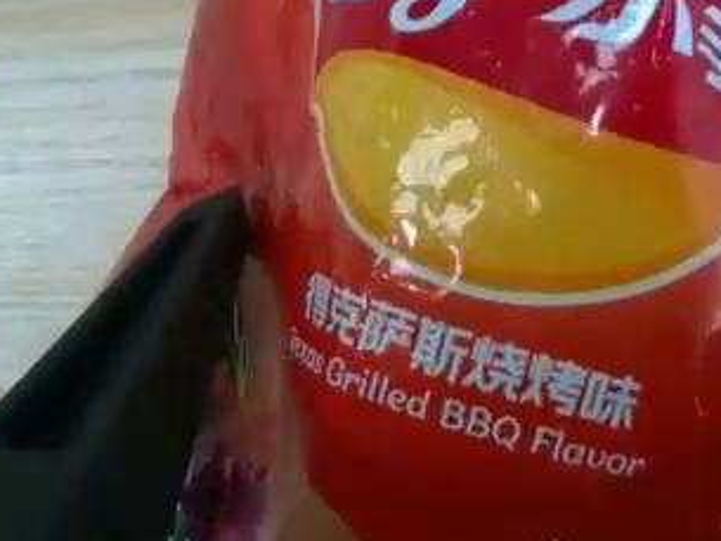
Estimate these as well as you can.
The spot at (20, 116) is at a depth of 18 cm.
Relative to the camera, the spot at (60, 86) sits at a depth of 18 cm.
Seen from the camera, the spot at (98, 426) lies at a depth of 8 cm.
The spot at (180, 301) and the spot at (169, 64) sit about 9 cm from each other.
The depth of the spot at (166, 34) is 17 cm.
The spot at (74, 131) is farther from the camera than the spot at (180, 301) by 8 cm.
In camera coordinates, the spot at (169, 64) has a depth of 17 cm.
